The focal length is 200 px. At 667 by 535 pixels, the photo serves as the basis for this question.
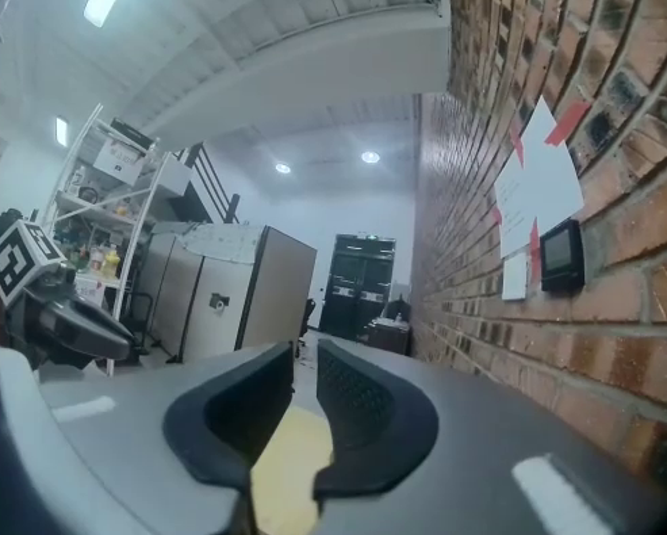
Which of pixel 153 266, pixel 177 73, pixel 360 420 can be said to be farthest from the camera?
pixel 153 266

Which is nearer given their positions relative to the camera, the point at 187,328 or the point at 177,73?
the point at 177,73

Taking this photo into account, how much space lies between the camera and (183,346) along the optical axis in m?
2.033

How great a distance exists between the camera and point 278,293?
2.094 metres

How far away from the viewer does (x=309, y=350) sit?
4.254 metres

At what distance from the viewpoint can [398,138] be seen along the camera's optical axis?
15.791ft

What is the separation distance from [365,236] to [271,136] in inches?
167.19

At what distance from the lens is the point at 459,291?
80.8 cm

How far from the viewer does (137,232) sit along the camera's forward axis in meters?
0.949

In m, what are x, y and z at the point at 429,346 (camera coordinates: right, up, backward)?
(0.614, -0.504, -1.246)

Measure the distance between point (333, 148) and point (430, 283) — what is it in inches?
209.90

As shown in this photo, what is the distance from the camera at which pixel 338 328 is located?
19.727 ft

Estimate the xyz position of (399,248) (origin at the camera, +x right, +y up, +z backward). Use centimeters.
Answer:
(193.7, 52.6, -587.3)

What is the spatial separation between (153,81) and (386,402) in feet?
8.632

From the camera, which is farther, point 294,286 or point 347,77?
point 294,286

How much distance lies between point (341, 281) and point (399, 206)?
9.541 ft

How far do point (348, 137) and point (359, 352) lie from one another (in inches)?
239.97

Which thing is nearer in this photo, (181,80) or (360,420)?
(360,420)

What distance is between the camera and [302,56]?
0.762 metres

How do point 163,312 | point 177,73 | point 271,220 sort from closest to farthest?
point 177,73
point 163,312
point 271,220

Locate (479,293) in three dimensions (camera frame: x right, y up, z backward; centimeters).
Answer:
(45.1, -8.8, -57.9)

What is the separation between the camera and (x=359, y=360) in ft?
0.296

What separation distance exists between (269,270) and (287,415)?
138.0cm
